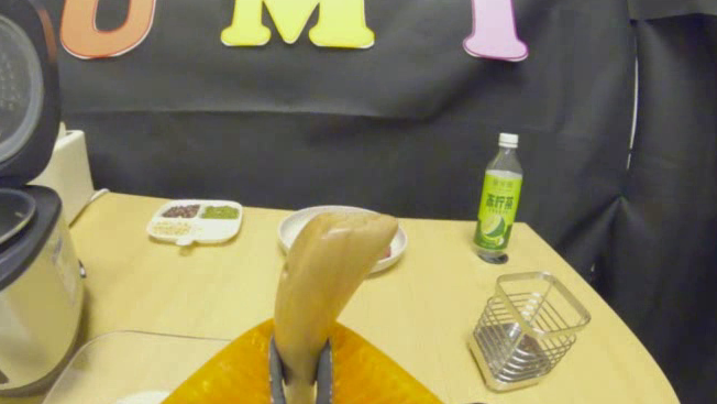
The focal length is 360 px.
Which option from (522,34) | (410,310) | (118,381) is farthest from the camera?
(522,34)

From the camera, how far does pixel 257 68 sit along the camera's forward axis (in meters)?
0.719

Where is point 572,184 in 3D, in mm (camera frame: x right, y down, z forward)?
(599, -44, 843)

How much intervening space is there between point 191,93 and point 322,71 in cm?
30.7

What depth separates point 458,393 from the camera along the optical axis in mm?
280

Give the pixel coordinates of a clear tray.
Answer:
(106, 397)

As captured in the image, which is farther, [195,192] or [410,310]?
[195,192]

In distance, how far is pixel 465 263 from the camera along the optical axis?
53.8 centimetres

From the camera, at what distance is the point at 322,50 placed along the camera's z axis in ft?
2.397

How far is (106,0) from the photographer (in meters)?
0.558

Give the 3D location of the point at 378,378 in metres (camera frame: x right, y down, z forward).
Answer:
(0.009, 0.061, 0.097)

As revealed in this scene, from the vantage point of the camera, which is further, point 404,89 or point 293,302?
point 404,89

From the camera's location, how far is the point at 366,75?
760 mm

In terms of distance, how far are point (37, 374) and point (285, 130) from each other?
0.719 m

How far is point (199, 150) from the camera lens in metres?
0.750

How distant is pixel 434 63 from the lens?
756 millimetres

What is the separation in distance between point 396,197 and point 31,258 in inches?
30.25

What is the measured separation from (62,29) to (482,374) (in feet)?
3.699
